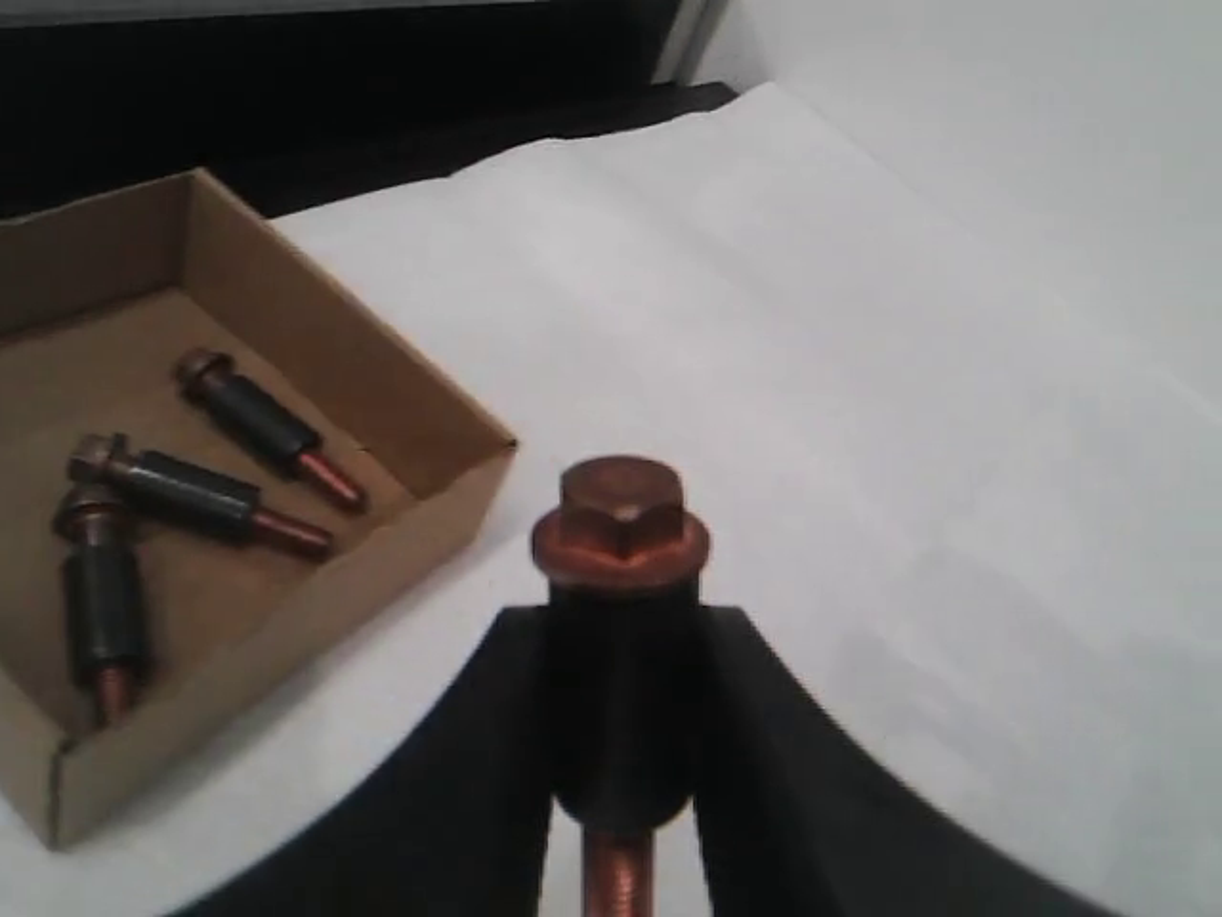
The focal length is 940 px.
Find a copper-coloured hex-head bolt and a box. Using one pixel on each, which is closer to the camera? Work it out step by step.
Copper-coloured hex-head bolt: at (621, 533), depth ~ 9.9 cm
Box: at (128, 277), depth ~ 32.4 cm
Compare the depths: 9.9 < 32.4
Answer: copper-coloured hex-head bolt
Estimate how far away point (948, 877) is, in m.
0.064
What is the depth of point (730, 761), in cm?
8.9
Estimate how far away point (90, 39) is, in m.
0.364
